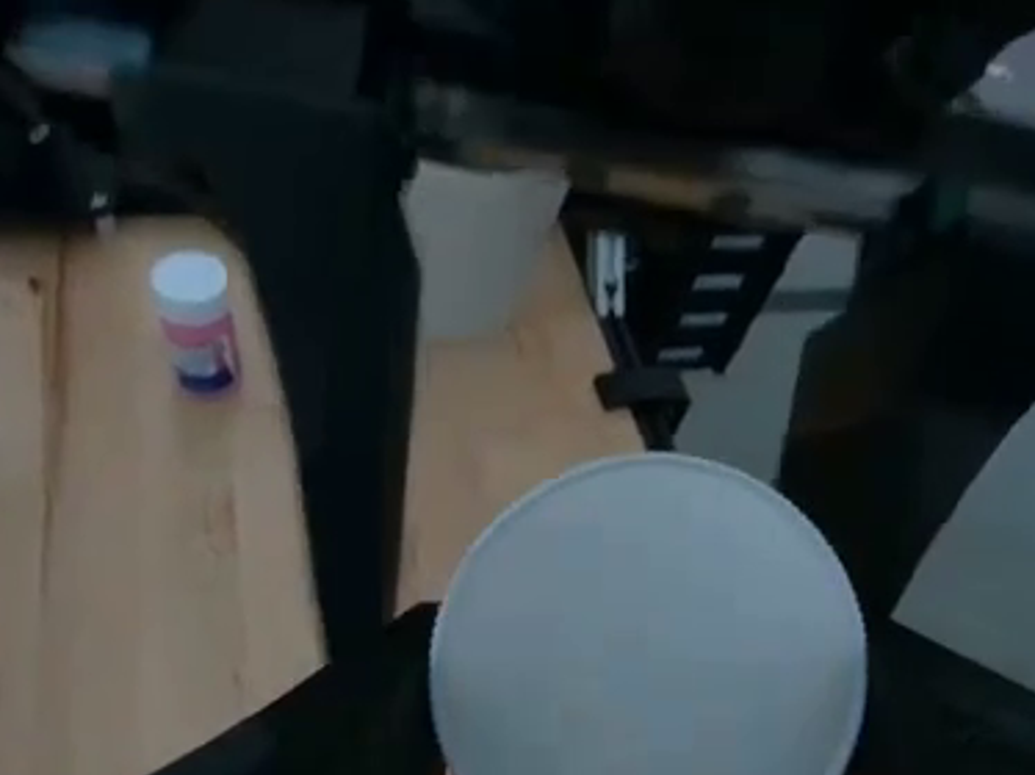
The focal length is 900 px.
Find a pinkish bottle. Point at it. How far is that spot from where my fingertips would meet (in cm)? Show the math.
Where the fingertips would meet: at (647, 655), depth ≈ 11.0 cm
Pinkish bottle: at (192, 319), depth ≈ 47.0 cm
Forward = object depth − fingertip depth = 47.0 − 11.0 = 36.0 cm
Right of the fingertips ≈ -20.6 cm
Down from the fingertips ≈ -11.3 cm
Distance = √(forward² + right² + down²) = √(36.0² + (-20.6)² + (-11.3)²) = 43.0 cm
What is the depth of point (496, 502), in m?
0.517
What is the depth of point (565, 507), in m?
0.096
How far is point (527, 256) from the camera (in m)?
0.540
